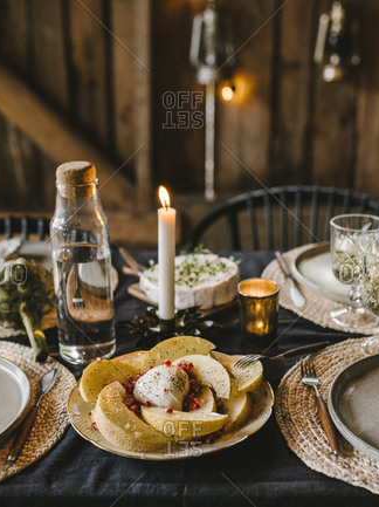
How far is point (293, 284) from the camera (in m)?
1.440
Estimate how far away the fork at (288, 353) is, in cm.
115.9
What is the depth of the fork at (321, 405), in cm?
100.3
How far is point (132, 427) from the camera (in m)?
0.869
